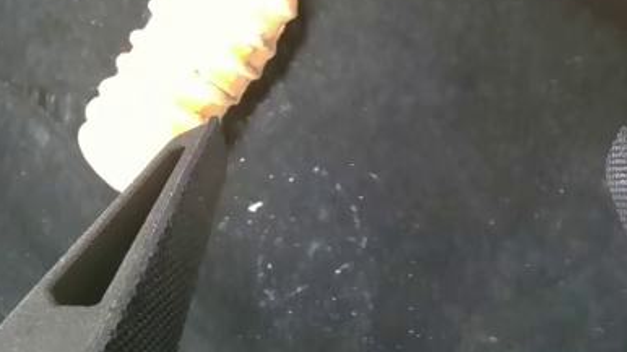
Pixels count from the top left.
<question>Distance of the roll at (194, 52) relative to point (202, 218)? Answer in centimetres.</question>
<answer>17.2 cm</answer>
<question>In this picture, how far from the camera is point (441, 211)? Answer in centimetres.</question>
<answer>25.1 cm</answer>
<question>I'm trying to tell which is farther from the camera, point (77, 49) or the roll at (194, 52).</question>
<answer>point (77, 49)</answer>
